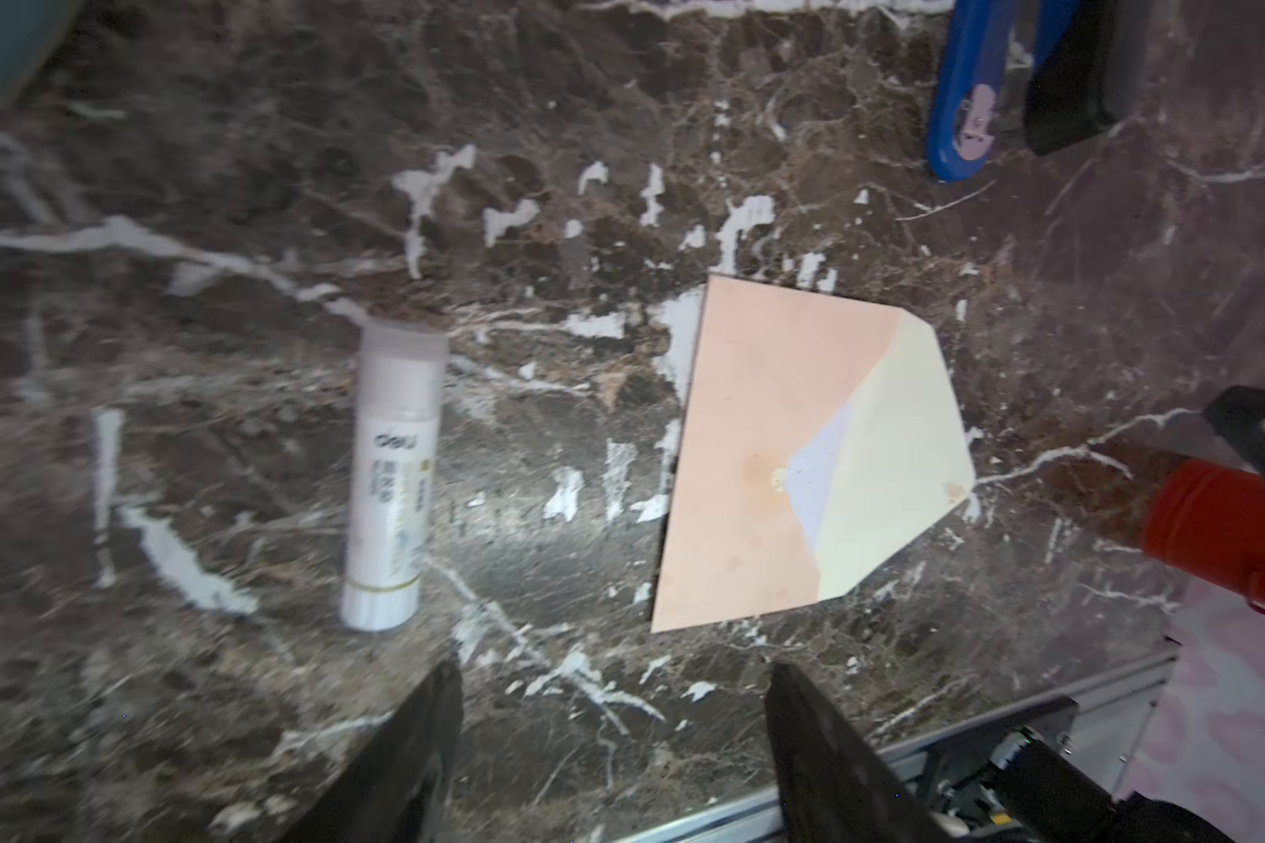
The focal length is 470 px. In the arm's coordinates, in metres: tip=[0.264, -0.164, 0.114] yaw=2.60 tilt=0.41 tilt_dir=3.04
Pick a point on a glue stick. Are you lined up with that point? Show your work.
Glue stick: at (393, 473)
Where the gripper would land: (507, 477)
Offset right in the image ≈ -0.039 m
Offset up in the image ≈ 0.018 m
Image right, in the arm's axes = (cos(yaw), sin(yaw)) = (cos(2.60), sin(2.60)) = (-0.857, 0.516)
Image up, in the arm's axes = (-sin(yaw), cos(yaw)) = (-0.516, -0.857)
Move = offset right × image right + offset up × image up = -0.039 × (-0.857, 0.516) + 0.018 × (-0.516, -0.857) = (0.024, -0.036) m
Target = tip + move = (0.264, -0.164) + (0.024, -0.036) = (0.288, -0.200) m
Distance to move = √(0.024² + (-0.036)²) = 0.043 m
Lined up (within 0.02 m)? 0.043 ≥ 0.02, so no
